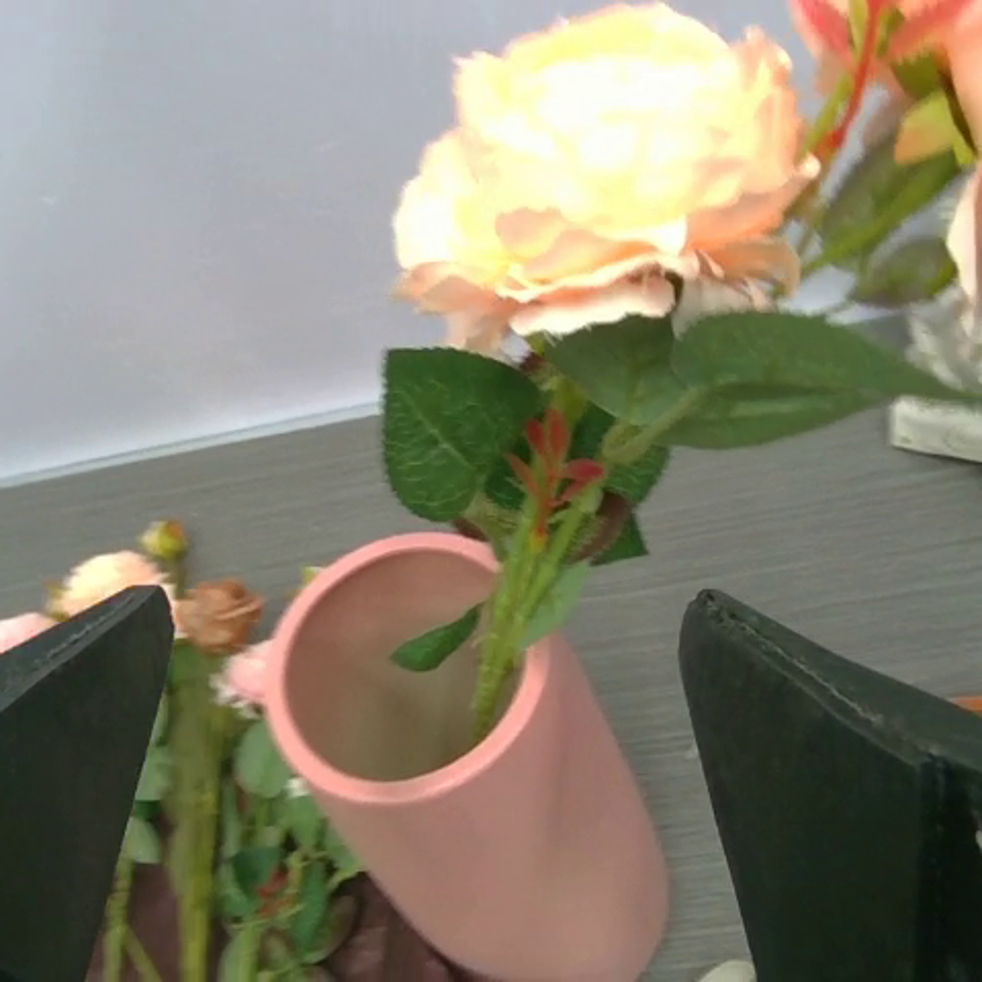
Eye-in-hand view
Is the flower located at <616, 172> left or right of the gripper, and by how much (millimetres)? Right by 30 millimetres
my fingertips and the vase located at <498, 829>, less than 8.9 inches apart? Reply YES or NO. YES
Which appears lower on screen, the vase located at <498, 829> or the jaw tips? The vase located at <498, 829>
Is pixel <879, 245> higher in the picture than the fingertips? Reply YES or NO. YES
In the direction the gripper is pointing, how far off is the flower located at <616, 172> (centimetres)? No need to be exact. 4 centimetres
